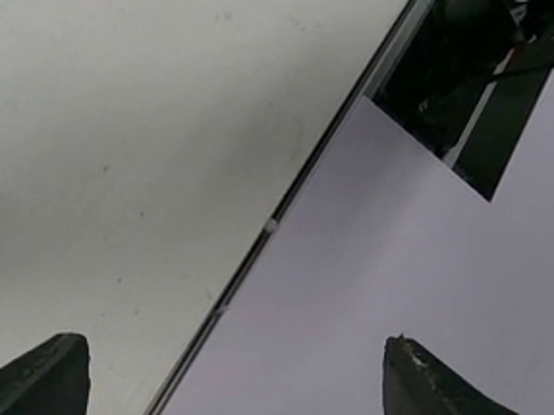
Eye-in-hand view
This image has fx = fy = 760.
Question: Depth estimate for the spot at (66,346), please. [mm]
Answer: About 134 millimetres.

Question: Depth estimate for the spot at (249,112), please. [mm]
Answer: About 513 millimetres.

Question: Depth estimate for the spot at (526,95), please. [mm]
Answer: About 624 millimetres.

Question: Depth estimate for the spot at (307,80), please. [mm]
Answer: About 539 millimetres.

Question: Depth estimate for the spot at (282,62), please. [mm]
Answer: About 535 millimetres.

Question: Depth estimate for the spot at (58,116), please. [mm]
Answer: About 458 millimetres.

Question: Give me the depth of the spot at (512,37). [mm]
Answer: 543 millimetres or so.

